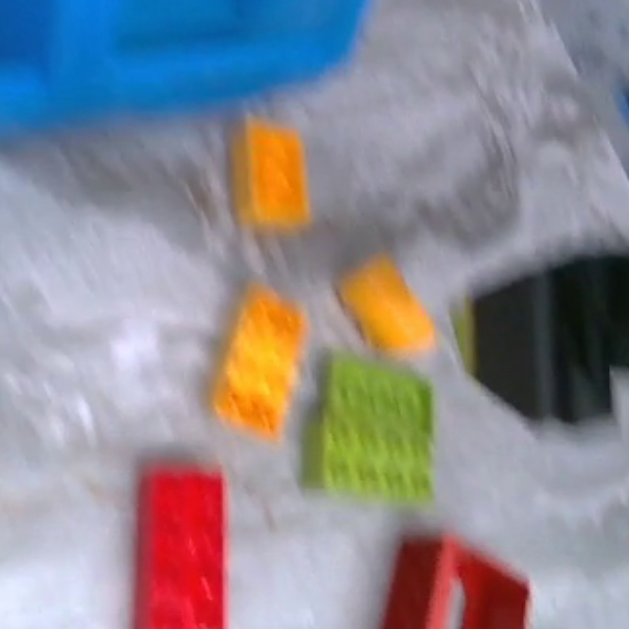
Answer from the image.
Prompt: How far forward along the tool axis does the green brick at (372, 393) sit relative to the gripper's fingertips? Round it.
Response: 24 centimeters

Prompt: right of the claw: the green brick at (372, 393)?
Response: Yep

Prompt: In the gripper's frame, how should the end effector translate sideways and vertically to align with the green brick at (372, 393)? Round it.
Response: Right: 5 centimeters / down: 17 centimeters

